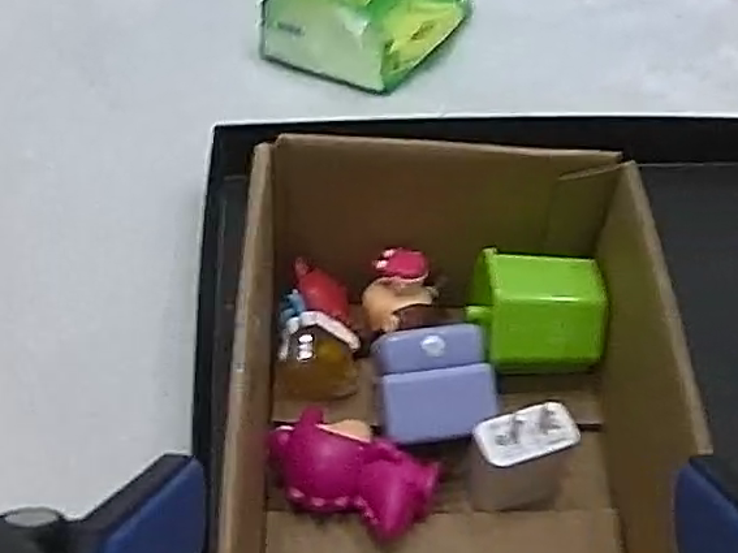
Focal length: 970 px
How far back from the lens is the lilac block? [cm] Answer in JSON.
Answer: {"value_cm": 36.5}
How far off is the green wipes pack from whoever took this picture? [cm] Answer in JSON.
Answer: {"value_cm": 57.0}
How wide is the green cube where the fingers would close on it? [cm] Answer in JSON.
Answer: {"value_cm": 5.8}
